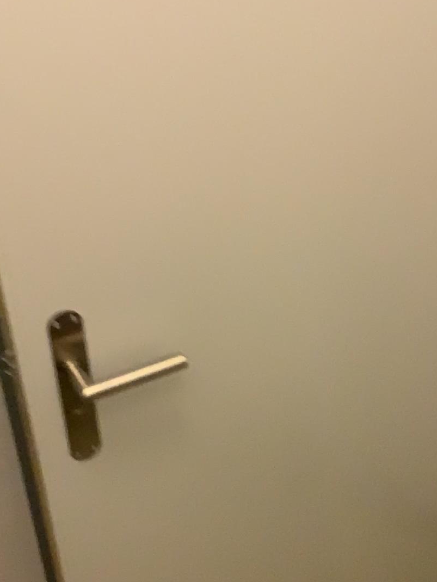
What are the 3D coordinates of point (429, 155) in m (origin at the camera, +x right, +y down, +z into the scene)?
(0.27, -0.18, 1.14)

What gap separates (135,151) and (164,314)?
219 millimetres

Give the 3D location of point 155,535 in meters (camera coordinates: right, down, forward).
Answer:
(-0.09, 0.36, 1.26)

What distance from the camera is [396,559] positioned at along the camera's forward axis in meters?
1.70

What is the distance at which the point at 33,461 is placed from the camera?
3.54 feet

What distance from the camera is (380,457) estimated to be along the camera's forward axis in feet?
4.78

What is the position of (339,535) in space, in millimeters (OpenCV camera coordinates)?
(215, 436, 1524)

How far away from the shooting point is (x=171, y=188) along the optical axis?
96 cm

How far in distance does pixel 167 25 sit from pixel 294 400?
0.60 metres

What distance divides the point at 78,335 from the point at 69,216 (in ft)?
0.50

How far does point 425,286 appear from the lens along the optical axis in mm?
1276

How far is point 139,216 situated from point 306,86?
0.24 metres

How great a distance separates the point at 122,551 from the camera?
1.25m

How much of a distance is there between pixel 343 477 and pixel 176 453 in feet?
1.21

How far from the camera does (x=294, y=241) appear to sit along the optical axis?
1099mm

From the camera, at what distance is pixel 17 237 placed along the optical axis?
89 cm

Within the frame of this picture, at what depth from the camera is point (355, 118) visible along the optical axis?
3.42ft
